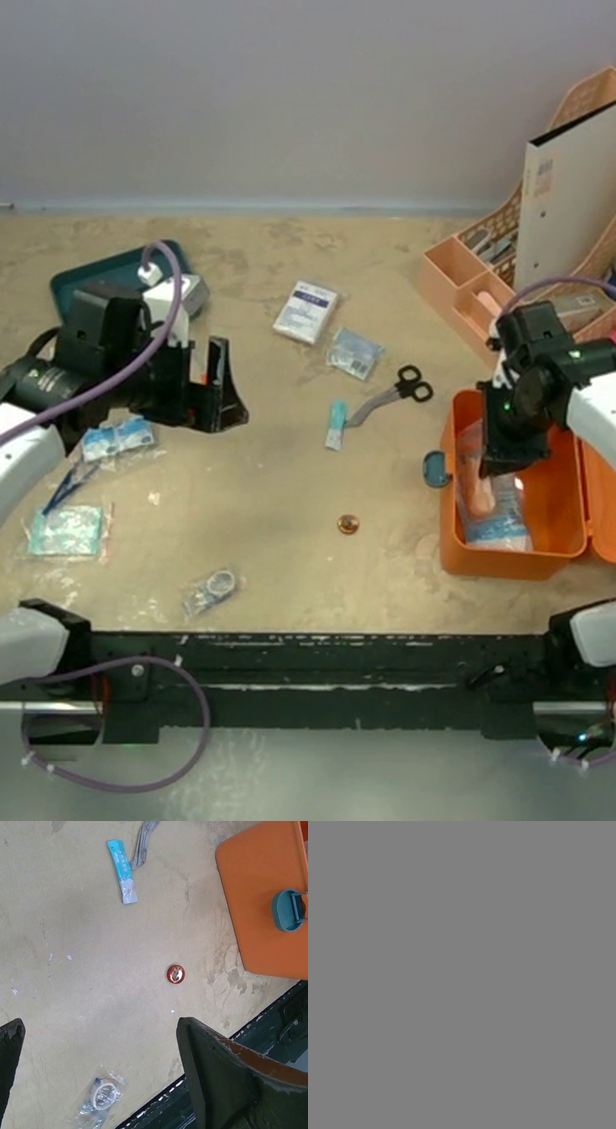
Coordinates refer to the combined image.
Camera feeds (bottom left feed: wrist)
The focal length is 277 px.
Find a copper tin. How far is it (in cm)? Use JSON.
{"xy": [175, 974], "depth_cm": 38.0}
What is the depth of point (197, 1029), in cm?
13.0
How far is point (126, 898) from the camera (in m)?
0.338
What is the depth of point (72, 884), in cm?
31.5
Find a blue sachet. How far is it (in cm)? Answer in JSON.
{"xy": [121, 872], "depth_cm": 33.2}
